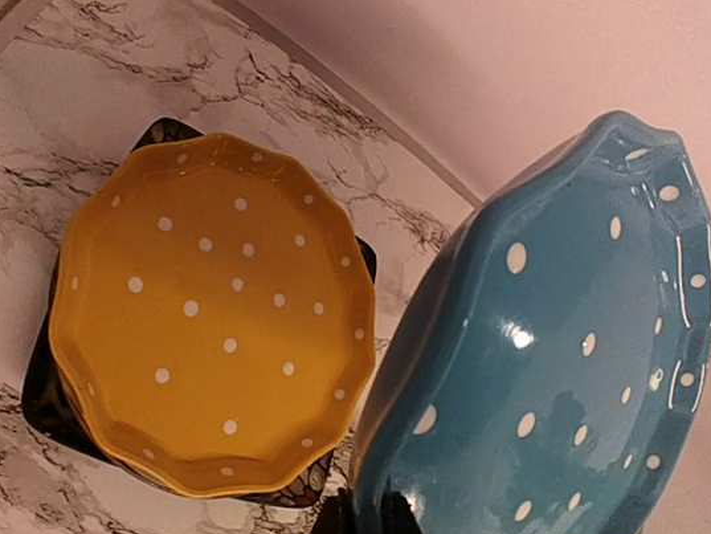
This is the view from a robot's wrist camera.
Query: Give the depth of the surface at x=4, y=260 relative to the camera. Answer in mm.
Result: 189 mm
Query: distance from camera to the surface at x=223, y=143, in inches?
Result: 9.3 in
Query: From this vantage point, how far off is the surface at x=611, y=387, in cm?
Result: 14.0 cm
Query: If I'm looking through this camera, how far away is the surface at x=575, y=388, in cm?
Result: 12.6 cm
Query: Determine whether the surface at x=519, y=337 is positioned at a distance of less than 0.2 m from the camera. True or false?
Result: true
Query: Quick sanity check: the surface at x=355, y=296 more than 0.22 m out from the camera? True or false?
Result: true
